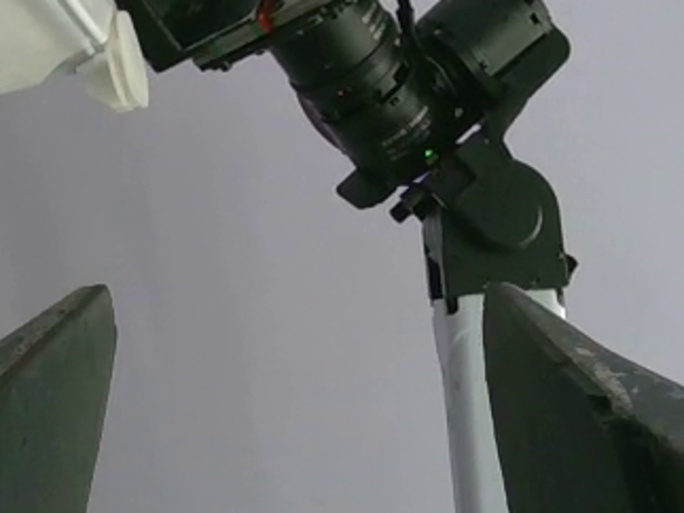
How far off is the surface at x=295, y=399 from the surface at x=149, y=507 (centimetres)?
15.4 centimeters.

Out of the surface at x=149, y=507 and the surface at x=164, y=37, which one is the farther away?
The surface at x=149, y=507.

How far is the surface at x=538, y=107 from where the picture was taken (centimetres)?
75.9 centimeters.

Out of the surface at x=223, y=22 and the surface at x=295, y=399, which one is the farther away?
The surface at x=295, y=399.

